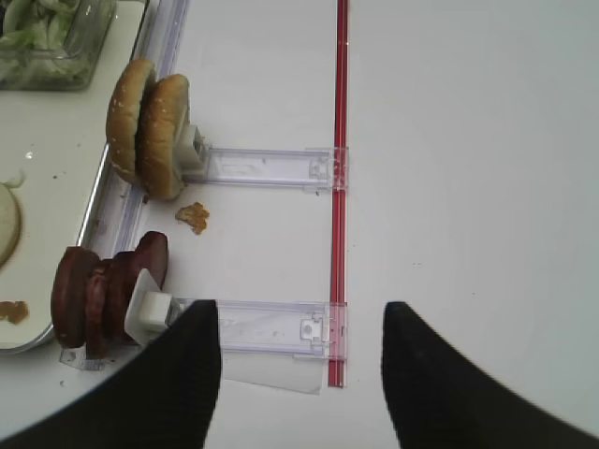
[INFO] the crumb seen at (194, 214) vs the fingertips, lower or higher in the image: Higher.
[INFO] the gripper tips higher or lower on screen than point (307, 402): Higher.
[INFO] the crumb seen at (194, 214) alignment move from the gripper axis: Left 83 mm and down 61 mm.
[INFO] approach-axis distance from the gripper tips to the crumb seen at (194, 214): 234 mm.
